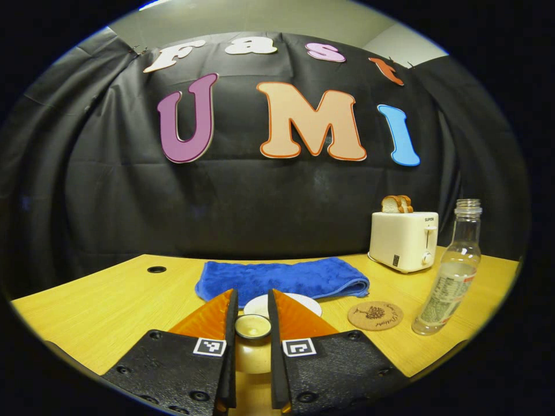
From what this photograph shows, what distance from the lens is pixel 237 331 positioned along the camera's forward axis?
0.305ft

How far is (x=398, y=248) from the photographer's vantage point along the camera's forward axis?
362 mm

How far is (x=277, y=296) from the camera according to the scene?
0.140 m

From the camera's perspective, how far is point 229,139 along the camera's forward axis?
1.616ft

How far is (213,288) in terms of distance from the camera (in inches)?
10.81

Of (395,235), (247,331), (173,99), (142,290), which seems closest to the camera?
(247,331)

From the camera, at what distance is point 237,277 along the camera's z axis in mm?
312

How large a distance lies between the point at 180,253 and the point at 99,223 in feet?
1.073

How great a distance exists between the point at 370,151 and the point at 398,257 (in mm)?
390

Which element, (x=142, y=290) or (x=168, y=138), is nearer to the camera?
(x=142, y=290)

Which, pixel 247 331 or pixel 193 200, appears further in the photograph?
pixel 193 200

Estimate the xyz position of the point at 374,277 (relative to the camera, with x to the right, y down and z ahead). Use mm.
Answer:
(225, 172, 351)

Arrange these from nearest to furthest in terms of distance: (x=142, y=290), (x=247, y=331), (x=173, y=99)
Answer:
(x=247, y=331) → (x=142, y=290) → (x=173, y=99)

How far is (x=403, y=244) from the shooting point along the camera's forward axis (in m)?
0.346

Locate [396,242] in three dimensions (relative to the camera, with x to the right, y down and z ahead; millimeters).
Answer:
(291, 89, 372)

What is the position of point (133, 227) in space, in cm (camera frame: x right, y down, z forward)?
(-46.8, 7.3, 47.0)

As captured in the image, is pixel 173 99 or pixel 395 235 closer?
pixel 395 235

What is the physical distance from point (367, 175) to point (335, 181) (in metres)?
0.123

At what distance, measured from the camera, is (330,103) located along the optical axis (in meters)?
0.524

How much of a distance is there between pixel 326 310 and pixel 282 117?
560 mm

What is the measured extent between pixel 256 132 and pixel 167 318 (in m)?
0.547

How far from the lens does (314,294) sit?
26.5cm

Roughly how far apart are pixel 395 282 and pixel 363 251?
0.250 meters
